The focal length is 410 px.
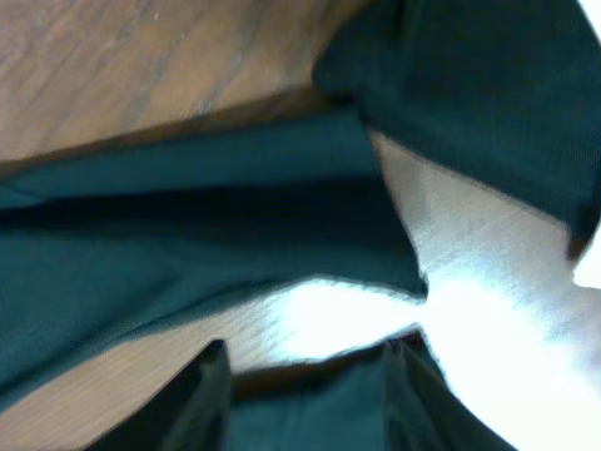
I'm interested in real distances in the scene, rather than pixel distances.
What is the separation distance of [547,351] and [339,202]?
0.12m

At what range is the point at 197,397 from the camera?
0.220ft

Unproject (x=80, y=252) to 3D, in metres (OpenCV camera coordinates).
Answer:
(-0.108, 0.013, 0.201)

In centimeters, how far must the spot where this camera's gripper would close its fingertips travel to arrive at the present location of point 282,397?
13.3

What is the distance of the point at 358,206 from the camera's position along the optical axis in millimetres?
178

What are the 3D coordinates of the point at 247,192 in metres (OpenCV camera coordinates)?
(-0.024, -0.015, 0.183)

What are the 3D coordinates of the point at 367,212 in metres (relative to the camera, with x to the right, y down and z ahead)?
(0.029, -0.006, 0.178)

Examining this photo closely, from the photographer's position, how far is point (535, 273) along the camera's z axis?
0.579 ft

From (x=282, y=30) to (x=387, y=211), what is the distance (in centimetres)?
8.5

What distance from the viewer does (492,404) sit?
0.20m

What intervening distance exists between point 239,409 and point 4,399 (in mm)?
152

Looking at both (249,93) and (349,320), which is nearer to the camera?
(249,93)

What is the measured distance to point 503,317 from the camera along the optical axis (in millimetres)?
186

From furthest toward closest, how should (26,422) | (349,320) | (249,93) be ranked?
(26,422), (349,320), (249,93)

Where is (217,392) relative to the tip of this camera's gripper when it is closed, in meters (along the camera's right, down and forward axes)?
(-0.018, -0.002, -0.015)

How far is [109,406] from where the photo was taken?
0.24m

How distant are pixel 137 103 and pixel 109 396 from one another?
171 millimetres

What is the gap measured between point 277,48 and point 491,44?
80 millimetres

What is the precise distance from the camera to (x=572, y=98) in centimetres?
14.3

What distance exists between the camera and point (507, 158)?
0.507 ft

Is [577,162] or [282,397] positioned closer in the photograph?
[577,162]

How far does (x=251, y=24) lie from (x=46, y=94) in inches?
3.92

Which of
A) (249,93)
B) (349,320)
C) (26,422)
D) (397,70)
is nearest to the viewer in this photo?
(397,70)

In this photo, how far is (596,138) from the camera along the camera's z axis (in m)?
0.15

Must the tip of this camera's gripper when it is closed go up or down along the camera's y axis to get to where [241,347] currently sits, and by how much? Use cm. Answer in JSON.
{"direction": "down", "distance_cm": 3.0}

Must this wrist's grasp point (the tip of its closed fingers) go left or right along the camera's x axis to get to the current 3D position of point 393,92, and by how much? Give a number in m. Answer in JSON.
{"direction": "right", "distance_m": 0.033}
